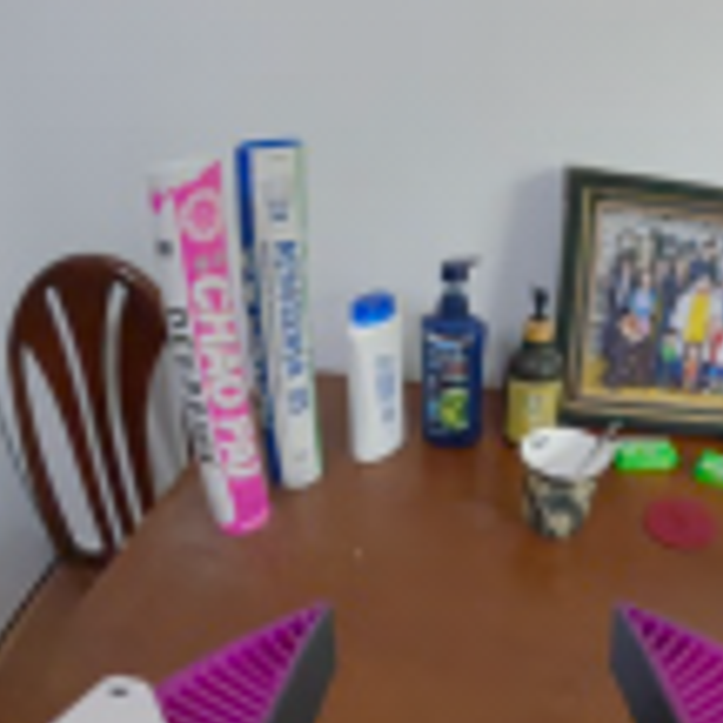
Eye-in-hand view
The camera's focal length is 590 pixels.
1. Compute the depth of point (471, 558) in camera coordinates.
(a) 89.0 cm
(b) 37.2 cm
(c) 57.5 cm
c
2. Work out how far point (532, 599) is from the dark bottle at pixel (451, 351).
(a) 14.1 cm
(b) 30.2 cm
b
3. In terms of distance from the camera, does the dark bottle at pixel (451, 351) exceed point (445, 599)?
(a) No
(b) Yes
b
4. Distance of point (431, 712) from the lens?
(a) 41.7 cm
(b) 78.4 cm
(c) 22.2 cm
a
